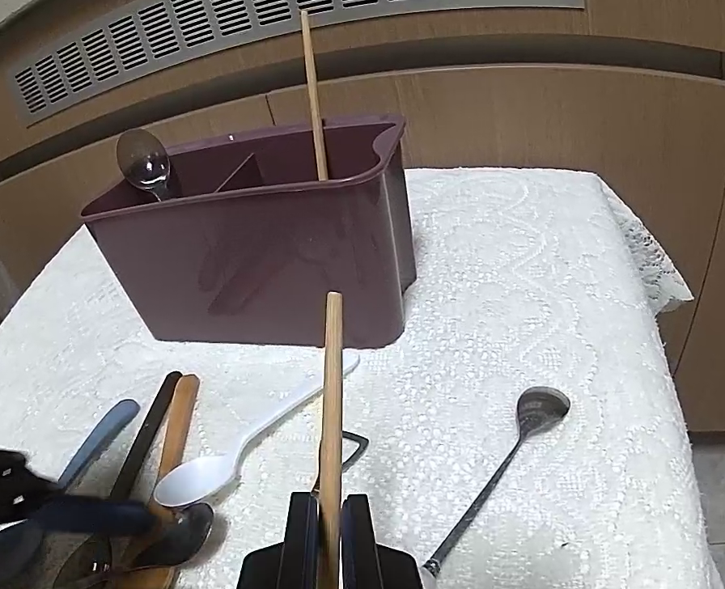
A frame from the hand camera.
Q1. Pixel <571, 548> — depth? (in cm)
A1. 16.9cm

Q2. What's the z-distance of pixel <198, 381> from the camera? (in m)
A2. 0.282m

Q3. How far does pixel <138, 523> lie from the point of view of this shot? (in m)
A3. 0.190m

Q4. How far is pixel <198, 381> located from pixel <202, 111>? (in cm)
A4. 30.4cm

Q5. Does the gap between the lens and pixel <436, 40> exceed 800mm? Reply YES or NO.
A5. NO

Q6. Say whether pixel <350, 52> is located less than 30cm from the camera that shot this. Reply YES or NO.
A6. NO

